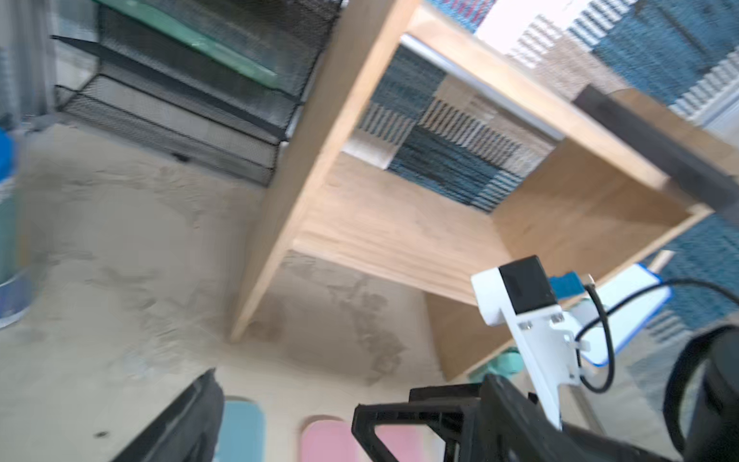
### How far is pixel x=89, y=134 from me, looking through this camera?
53.4 cm

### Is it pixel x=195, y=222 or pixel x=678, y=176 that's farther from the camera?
pixel x=195, y=222

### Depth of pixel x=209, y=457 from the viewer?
8.9 cm

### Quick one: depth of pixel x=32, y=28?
44.0 cm

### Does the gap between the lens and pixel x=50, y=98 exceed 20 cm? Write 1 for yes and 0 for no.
1

